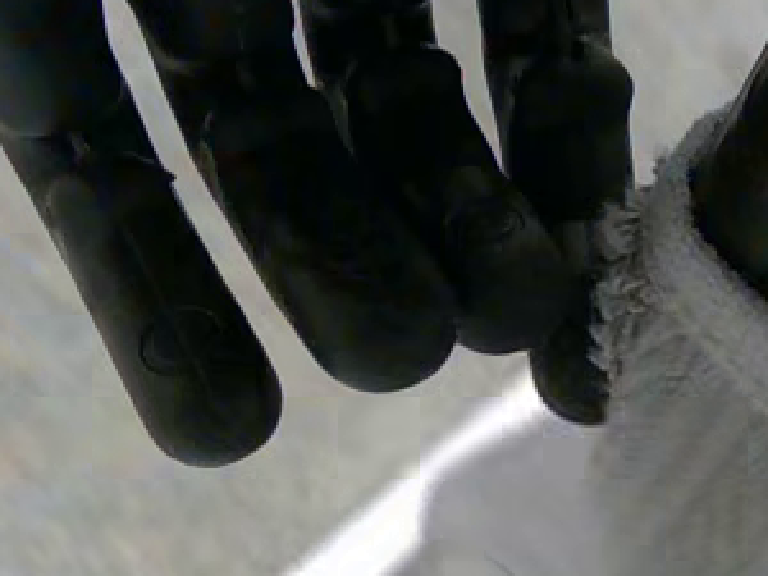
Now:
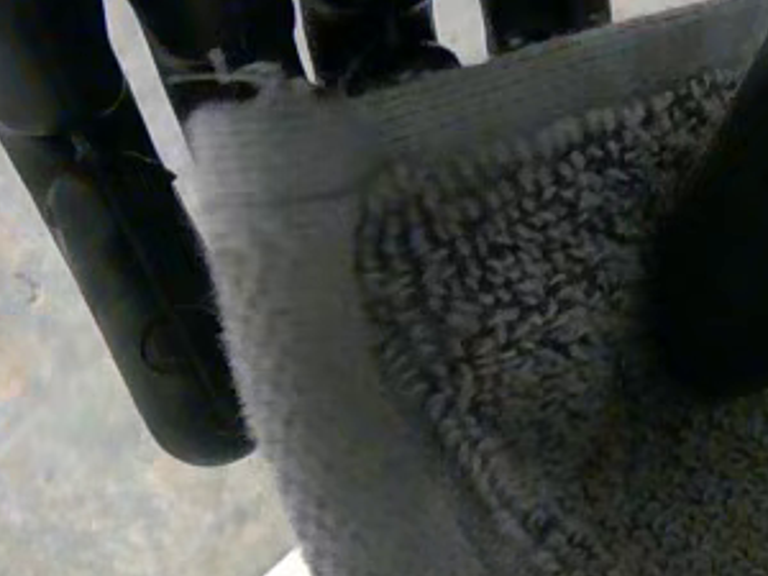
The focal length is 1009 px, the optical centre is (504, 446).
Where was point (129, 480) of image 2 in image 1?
[108, 552]
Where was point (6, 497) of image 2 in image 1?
[2, 563]
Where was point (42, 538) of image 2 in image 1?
out of view
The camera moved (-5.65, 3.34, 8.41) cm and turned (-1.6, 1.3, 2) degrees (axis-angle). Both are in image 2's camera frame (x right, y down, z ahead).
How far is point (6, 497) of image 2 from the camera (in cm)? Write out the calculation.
In image 1: (2, 563)
Lens distortion: small
Corrected for the turn = (2, 563) rotated by (1.6, -1.3, -2) degrees = (-21, 554)
Parallax in y = 554 - 497 = 57 px
Pixels from centre = 554 - 446 = 108 px
Depth = (focal length * move down - pixels from centre * move ahead) / parallax = (1009 * 3.34 - 108 * 8.41) / 57 = (3370.06 - 908.28) / 57 = 2461.78 / 57 = 43.2 cm
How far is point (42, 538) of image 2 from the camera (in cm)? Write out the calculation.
In image 1: out of view, so can't triangulate
Depth ~ 44.0 cm
